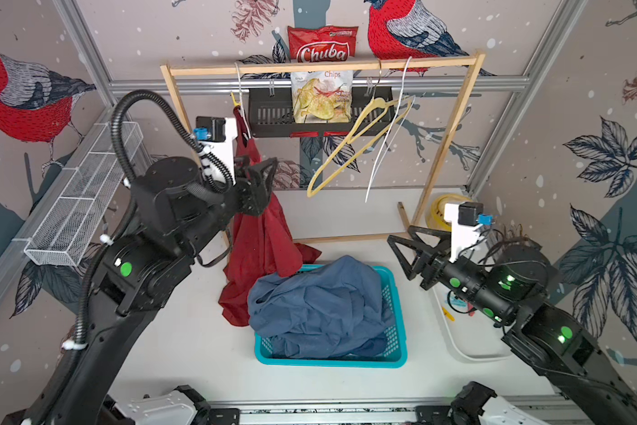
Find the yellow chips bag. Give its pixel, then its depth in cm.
(318, 96), 87.0 cm
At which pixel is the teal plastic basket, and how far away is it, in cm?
(394, 355), 79.3 cm
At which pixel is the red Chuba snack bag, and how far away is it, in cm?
(332, 43), 85.5 cm
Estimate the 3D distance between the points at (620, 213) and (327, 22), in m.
0.806
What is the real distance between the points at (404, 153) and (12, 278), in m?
1.137
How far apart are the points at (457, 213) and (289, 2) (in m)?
0.674
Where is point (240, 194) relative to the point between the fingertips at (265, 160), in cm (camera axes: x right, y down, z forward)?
-2.7, 6.1, -7.8
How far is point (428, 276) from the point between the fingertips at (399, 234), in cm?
10.3
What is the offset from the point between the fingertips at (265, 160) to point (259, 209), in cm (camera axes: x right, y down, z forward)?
-0.1, 8.2, -7.5
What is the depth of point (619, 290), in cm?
71.5
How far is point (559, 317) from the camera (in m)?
0.450
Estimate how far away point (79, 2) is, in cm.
79.5
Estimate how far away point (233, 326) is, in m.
0.904
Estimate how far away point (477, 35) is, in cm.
88.3
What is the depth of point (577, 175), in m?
0.805
